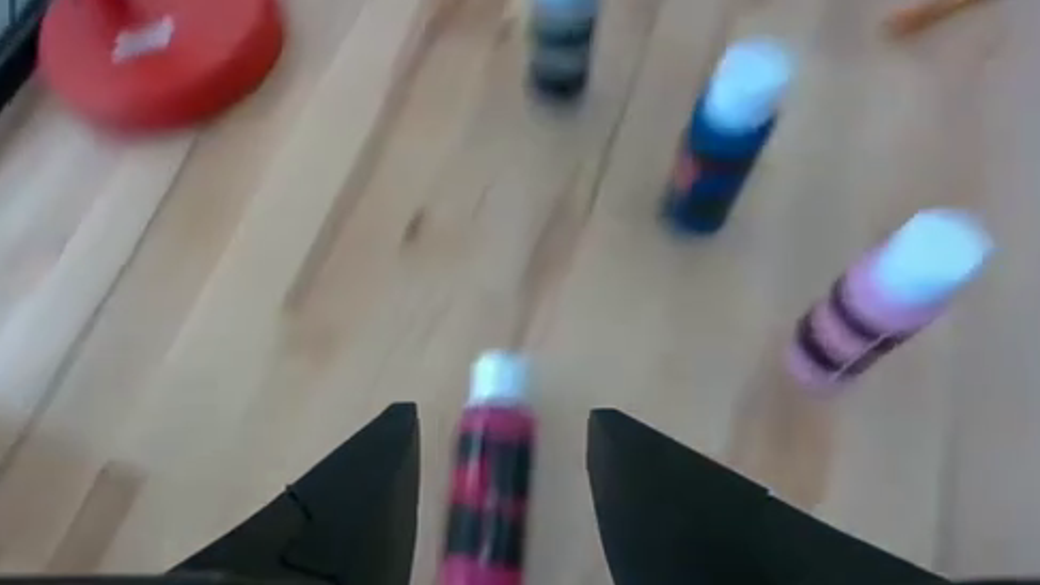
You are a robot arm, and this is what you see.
<question>Exceeds 5 centimetres in width: the blue bottle at x=727, y=135? Answer yes or no.</question>
<answer>No.</answer>
<question>What's the distance from my viewpoint to the blue bottle at x=727, y=135? No need to be exact.</question>
<answer>28 centimetres.</answer>
<question>Depth of the pink paint bottle at x=893, y=293 from the viewer? No need to be exact.</question>
<answer>24 centimetres.</answer>
